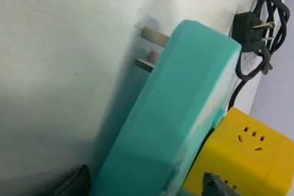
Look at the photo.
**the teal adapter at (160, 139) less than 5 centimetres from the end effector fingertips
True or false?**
true

